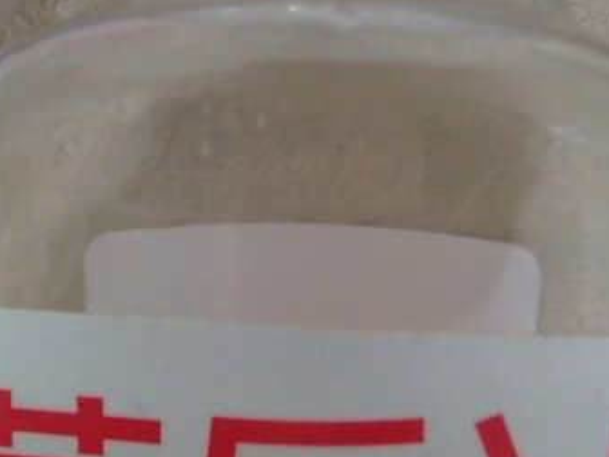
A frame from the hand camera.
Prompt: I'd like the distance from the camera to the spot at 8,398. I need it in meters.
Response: approx. 0.051 m

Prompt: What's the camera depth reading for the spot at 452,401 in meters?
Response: approx. 0.051 m

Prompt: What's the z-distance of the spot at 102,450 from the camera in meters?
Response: approx. 0.049 m

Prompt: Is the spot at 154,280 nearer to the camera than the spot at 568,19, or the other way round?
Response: the spot at 154,280

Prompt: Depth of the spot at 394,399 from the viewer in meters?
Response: approx. 0.050 m

